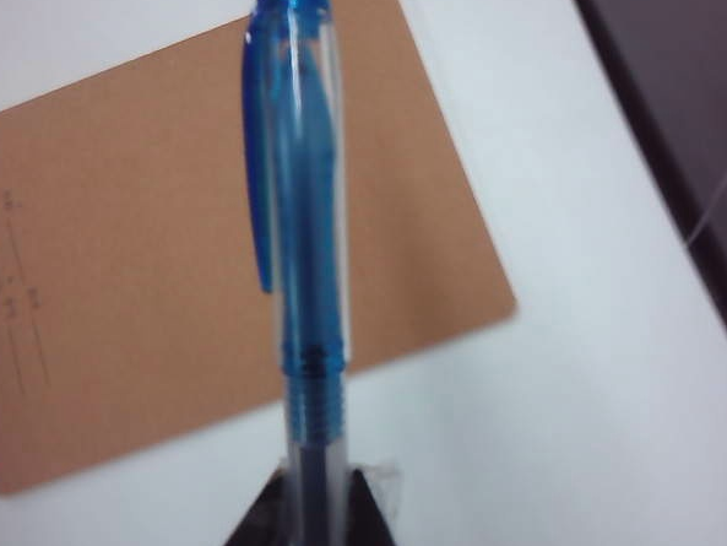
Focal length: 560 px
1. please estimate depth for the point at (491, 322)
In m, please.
The depth is 0.253 metres.
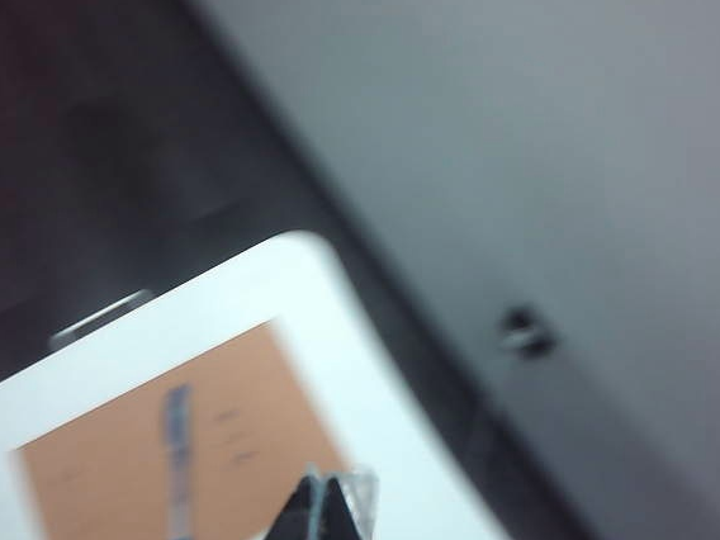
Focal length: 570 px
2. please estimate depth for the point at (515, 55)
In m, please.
The depth is 0.723 metres.
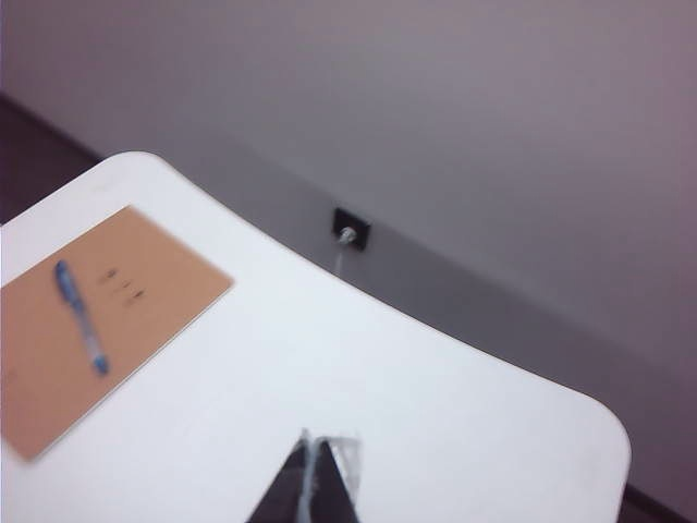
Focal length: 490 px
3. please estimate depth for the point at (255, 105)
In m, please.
The depth is 1.004 metres.
